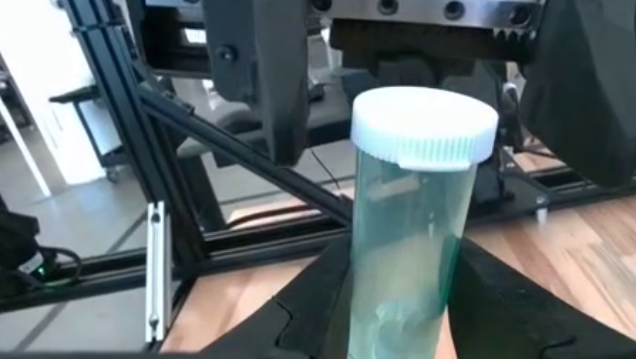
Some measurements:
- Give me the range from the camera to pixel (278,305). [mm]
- ~72 millimetres
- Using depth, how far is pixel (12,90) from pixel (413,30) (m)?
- ~4.863 metres
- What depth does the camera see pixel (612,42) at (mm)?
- ~104 millimetres
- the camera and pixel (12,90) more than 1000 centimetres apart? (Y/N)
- N
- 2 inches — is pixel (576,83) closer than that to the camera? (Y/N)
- N
